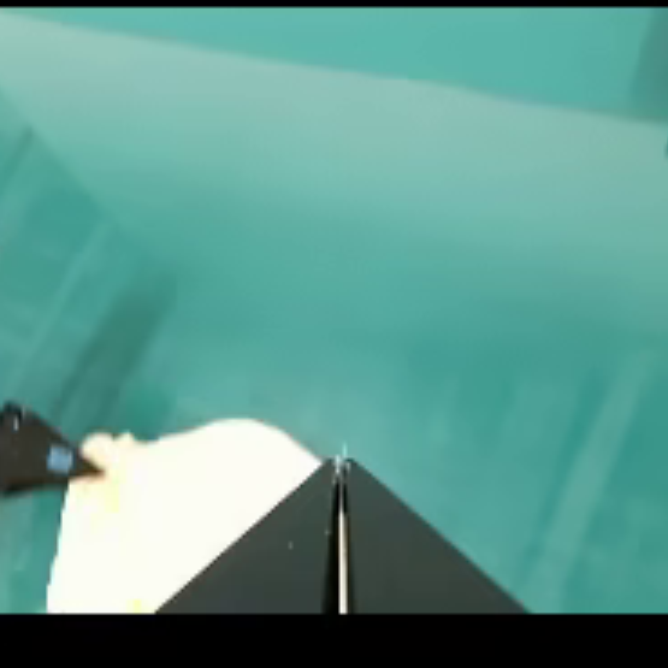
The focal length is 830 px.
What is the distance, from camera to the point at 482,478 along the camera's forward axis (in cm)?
55.2

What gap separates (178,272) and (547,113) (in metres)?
0.315

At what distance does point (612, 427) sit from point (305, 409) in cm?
20.8

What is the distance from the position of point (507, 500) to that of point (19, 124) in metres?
0.555

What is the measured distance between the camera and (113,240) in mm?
691

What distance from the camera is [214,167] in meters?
0.699

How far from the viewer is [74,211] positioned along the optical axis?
0.713 metres

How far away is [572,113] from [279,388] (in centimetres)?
30.9

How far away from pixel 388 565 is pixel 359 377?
0.478 metres

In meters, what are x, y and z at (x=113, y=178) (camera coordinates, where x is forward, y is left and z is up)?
(0.718, 0.192, 0.136)

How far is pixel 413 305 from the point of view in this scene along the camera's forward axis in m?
0.611

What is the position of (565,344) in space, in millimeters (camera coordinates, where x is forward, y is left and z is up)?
(576, -158, -8)

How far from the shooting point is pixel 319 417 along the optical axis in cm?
59.0

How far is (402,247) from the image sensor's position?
631mm

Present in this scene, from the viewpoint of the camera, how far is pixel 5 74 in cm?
79.8

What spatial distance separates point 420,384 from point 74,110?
424 mm

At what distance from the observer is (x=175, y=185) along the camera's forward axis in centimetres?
70.0

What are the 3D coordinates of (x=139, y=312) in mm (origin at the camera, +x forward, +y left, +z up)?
(657, 156, 17)
